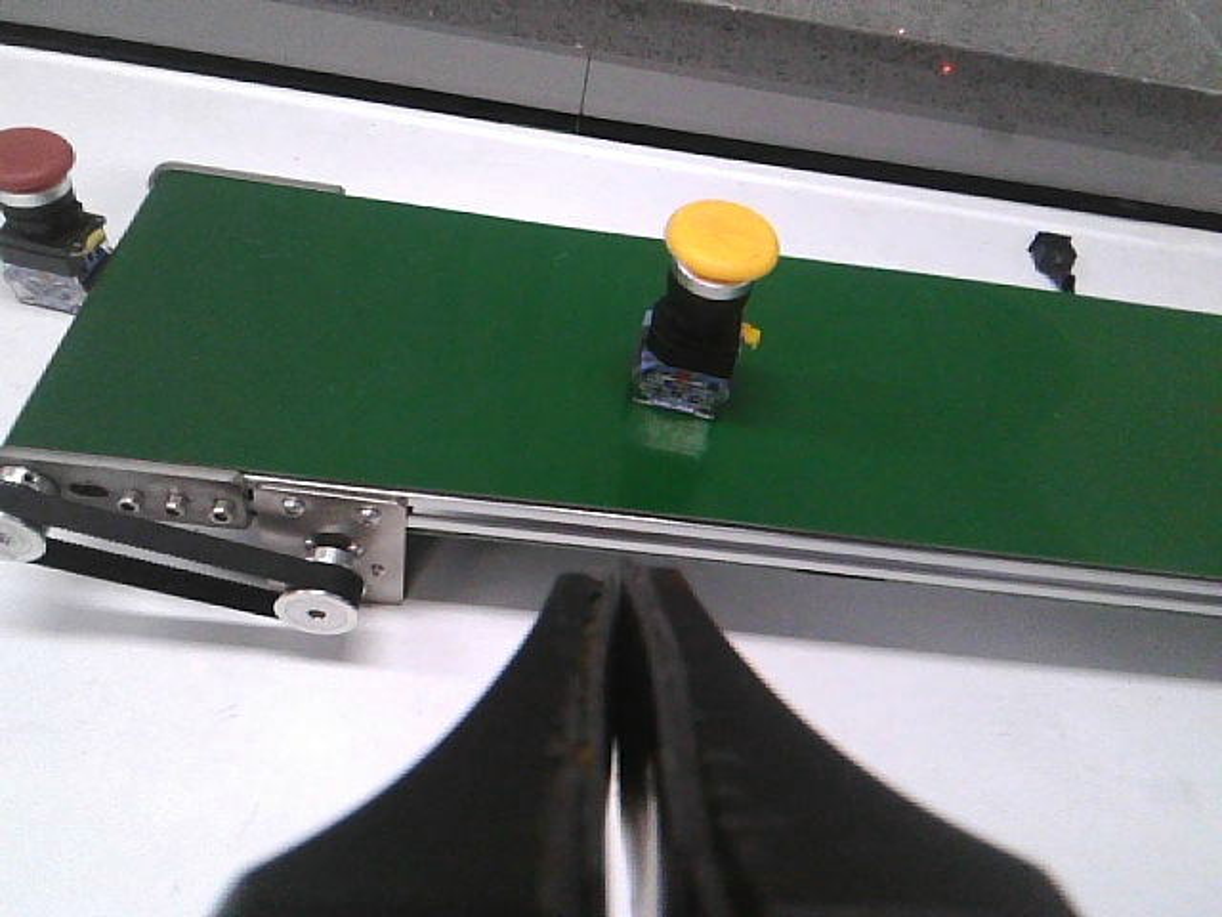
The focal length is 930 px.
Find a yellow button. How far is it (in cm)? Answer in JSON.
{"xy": [718, 239], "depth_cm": 30.3}
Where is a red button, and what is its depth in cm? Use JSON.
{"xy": [35, 157], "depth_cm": 37.9}
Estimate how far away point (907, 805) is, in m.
0.068
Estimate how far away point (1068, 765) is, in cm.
36.0
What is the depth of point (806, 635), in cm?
38.1
